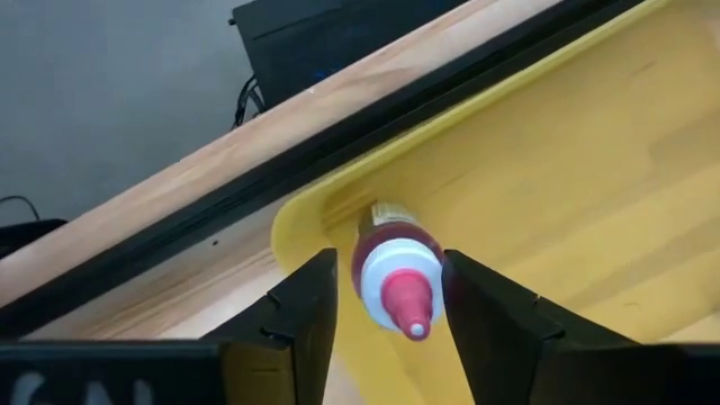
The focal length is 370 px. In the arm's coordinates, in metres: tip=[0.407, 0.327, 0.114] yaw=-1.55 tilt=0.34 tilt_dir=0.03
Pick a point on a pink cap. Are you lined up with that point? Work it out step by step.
Pink cap: at (407, 298)
Spot straight below the gripper: (396, 269)
Offset right in the picture ≈ 0.001 m
Offset up in the picture ≈ -0.005 m
Picture right, in the arm's axes = (cos(yaw), sin(yaw)) = (cos(-1.55), sin(-1.55)) = (0.021, -1.000)
Picture up, in the arm's axes = (-sin(yaw), cos(yaw)) = (1.000, 0.021)
Move = offset right × picture right + offset up × picture up = 0.001 × (0.021, -1.000) + (-0.005) × (1.000, 0.021) = (-0.005, -0.001) m
Goal = tip + move = (0.407, 0.327) + (-0.005, -0.001) = (0.402, 0.326) m
Distance to move = √((-0.005)² + (-0.001)²) = 0.005 m
Lined up (within 0.02 m)? 0.005 < 0.02, so yes
